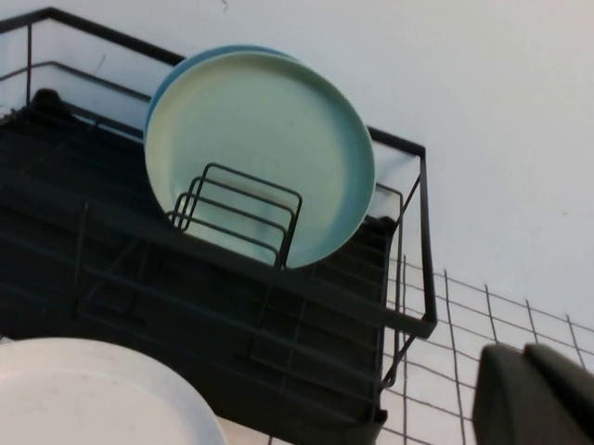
Prompt: Give the pixel coordinates of the grid table.
Response: (445, 372)

Prompt: Compute the depth of the rack seen at (187, 279) in camera coordinates. Measure in millimeters.
Response: 477 millimeters

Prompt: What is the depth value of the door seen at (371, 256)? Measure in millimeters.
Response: I don't see any door in this image.

Prompt: How far off is the spot at pixel (156, 29) from whoever took this picture? Measure in millimeters.
Response: 548 millimeters

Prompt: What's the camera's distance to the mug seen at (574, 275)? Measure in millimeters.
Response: I can't find the mug in this picture.

